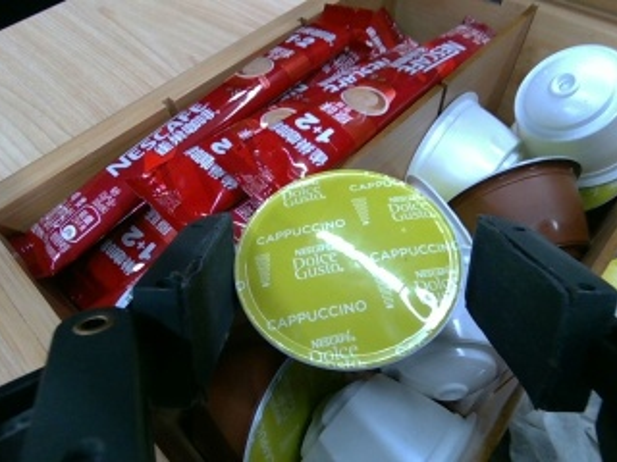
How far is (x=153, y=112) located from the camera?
14.7 centimetres

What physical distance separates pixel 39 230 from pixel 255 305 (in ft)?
0.287

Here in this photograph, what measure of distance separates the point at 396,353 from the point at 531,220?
3.31 inches

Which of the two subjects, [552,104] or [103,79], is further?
[103,79]

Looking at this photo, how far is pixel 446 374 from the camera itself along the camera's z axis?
11.4 centimetres

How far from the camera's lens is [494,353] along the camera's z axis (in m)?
0.112

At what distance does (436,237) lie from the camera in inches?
3.33

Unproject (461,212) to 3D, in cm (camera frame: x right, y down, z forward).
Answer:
(5.2, -0.6, 14.1)

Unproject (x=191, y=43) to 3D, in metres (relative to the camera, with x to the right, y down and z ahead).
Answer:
(-0.083, -0.134, 0.298)

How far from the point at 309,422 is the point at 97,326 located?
6.8cm

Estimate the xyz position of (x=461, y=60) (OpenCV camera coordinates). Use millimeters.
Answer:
(59, -66, 160)

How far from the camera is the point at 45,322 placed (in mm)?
104

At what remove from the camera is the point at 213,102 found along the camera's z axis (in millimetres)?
146

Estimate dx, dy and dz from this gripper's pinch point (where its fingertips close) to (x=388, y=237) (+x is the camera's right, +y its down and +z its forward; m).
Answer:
(0.005, -0.005, -0.027)

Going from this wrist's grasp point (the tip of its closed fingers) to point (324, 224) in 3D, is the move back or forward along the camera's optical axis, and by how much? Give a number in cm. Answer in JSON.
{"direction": "back", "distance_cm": 2.4}

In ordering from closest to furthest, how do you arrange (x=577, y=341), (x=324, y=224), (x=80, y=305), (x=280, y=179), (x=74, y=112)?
(x=577, y=341) → (x=324, y=224) → (x=280, y=179) → (x=80, y=305) → (x=74, y=112)

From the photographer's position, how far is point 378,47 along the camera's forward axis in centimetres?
19.7

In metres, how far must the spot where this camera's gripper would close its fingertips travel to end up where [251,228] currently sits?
0.033

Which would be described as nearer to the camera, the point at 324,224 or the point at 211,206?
the point at 324,224

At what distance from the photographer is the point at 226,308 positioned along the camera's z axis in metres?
0.084

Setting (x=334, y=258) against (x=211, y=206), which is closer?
(x=334, y=258)

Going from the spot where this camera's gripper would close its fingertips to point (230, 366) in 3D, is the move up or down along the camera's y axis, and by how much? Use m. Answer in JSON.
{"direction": "down", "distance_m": 0.028}

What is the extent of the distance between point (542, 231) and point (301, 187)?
0.084 meters

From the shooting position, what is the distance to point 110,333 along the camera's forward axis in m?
0.061

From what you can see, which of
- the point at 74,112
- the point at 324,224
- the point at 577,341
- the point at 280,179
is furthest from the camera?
the point at 74,112

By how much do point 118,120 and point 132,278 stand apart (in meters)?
0.056

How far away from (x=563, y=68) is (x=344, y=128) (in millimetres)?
86
